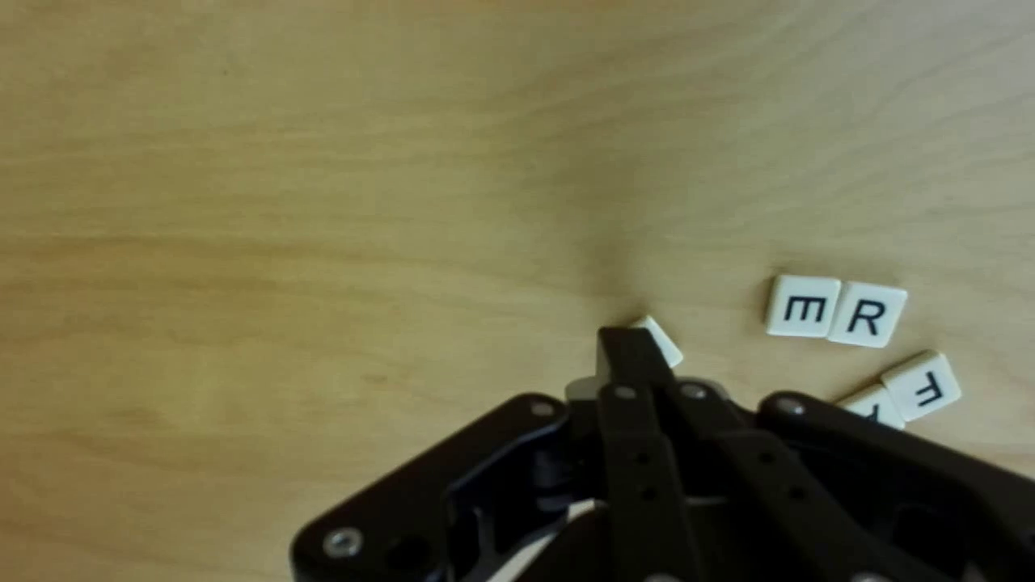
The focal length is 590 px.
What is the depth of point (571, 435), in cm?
12.2
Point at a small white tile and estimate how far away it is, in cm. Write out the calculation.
Position in the image: (803, 300)
Edges: (770, 304), (834, 308)
Size in the image = √((834 - 770)² + (308 - 304)²) = 64 px
Actual size ≈ 1.9 cm
Depth = focal length · actual size / size in the image = 590 · 1.9 / 64 = 17.5 cm
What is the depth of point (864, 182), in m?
0.165
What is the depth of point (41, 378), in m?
0.196
